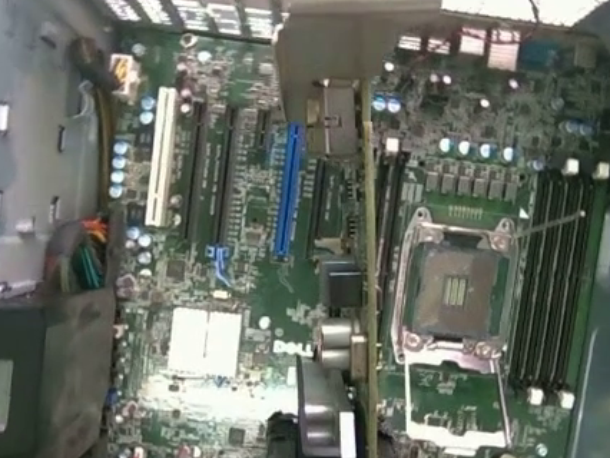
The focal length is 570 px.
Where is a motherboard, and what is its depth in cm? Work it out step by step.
Pixel: (491, 122)
Endpoints: (126, 237), (593, 271)
Size in pixels = sqrt((593 - 126)**2 + (271 - 237)**2) = 468 px
True size ~ 30.3 cm
Distance = focal length * true size / size in pixels = 570 * 30.3 / 468 = 36.9 cm
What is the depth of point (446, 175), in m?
0.36
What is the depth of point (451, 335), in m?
0.37
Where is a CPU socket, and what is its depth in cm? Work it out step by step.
Pixel: (456, 272)
Endpoints: (444, 363), (462, 228)
Size in pixels = sqrt((462 - 444)**2 + (363 - 228)**2) = 136 px
True size ~ 8.7 cm
Distance = focal length * true size / size in pixels = 570 * 8.7 / 136 = 36.5 cm
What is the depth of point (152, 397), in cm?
37.0
